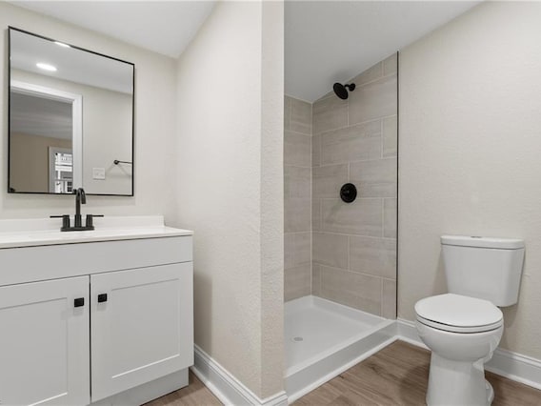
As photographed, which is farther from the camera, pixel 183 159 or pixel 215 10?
pixel 183 159

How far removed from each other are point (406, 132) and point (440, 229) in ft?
2.40

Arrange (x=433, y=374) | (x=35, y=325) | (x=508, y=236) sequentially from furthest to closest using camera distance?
(x=508, y=236)
(x=433, y=374)
(x=35, y=325)

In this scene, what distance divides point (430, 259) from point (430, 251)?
6 centimetres

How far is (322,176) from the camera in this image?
8.86 ft

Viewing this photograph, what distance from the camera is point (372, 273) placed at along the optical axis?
2.32 meters

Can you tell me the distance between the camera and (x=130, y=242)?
1.39 metres

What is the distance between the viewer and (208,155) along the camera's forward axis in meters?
1.69

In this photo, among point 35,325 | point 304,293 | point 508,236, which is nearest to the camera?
point 35,325

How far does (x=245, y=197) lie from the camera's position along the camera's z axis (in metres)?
1.38

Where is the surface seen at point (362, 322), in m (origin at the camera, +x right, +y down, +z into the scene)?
(0.75, 0.97, 2.34)

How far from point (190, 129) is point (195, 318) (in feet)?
4.02

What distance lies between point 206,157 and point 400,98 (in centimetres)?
152

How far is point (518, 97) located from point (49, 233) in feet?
8.71

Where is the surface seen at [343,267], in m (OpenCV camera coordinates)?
(0.64, 0.56, 2.52)

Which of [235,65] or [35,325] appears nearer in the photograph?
[35,325]

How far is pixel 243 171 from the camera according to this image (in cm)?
139

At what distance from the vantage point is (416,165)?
81.8 inches

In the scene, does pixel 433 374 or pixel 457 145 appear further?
pixel 457 145

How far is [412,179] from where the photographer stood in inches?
82.6

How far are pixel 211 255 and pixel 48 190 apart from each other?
0.99m

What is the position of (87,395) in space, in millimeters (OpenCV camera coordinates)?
(-802, 844, 1274)

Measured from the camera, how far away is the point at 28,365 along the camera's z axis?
1.15 m
